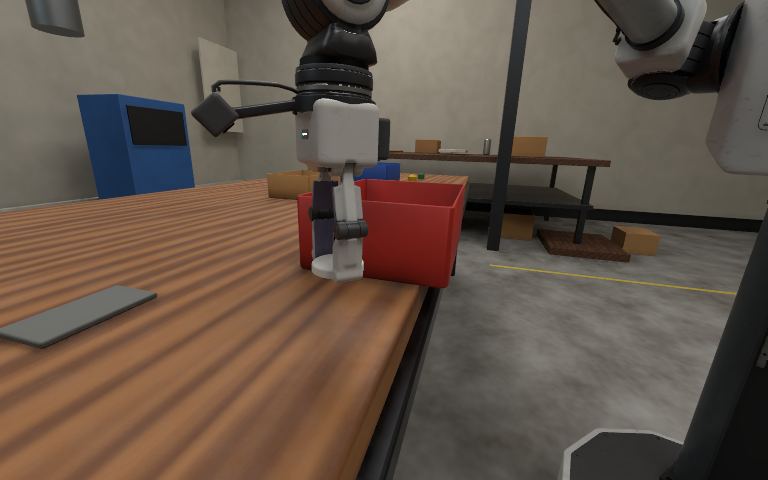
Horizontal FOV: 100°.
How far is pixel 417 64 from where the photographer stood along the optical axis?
518.7cm

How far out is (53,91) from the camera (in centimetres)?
365.2

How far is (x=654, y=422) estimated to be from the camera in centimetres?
125.0

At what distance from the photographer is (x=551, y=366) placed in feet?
5.118

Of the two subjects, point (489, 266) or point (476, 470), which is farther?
point (489, 266)

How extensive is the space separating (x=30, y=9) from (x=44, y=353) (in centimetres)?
379.0

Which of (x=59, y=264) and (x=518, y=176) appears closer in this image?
(x=59, y=264)

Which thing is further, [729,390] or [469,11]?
[469,11]

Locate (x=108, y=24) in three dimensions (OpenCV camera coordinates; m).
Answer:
(-3.508, -2.744, 4.106)

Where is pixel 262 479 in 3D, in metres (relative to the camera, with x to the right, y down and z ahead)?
(-0.073, 0.144, 0.194)

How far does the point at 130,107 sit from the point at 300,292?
164.61 inches

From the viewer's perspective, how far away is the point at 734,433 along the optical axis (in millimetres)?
648

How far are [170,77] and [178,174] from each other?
2.054m

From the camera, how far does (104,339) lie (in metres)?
0.325

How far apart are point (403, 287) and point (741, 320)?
0.686m

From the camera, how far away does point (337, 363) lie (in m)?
0.299

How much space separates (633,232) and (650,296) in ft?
4.197

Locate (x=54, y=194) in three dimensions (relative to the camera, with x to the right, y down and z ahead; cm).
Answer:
(-383.8, -53.0, 375.6)

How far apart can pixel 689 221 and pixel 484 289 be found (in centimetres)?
440.4

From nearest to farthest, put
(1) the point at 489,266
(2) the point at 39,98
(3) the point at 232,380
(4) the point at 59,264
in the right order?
(3) the point at 232,380 < (4) the point at 59,264 < (1) the point at 489,266 < (2) the point at 39,98

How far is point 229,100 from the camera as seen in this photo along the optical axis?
5.832 metres

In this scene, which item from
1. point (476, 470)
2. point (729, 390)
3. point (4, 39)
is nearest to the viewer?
point (729, 390)

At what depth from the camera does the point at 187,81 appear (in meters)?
5.268
